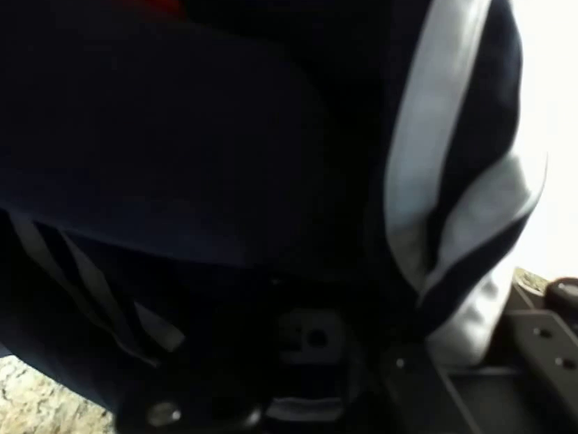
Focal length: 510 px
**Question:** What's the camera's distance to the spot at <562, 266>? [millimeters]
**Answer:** 566 millimeters.

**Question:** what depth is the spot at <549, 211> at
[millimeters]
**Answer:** 555 millimeters.

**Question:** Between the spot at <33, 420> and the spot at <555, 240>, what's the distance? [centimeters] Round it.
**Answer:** 56 centimeters.

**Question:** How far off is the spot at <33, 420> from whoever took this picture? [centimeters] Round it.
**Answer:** 47 centimeters.

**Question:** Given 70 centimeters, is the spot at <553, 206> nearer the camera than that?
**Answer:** Yep.

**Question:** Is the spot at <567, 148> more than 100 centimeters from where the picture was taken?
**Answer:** Nope.

